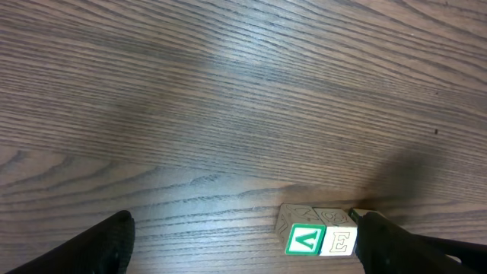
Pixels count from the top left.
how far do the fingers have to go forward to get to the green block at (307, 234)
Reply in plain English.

3.0 inches.

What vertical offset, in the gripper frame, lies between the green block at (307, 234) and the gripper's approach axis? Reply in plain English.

Jog 3.5 inches down.

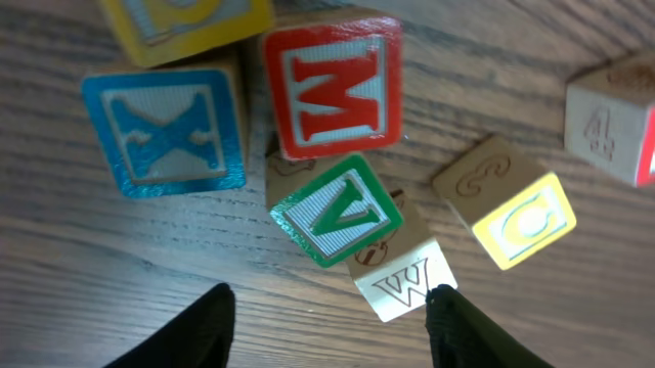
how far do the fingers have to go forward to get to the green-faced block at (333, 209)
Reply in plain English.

0.4 inches.

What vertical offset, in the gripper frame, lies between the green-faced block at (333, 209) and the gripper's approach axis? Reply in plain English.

Jog 1.0 inches up.

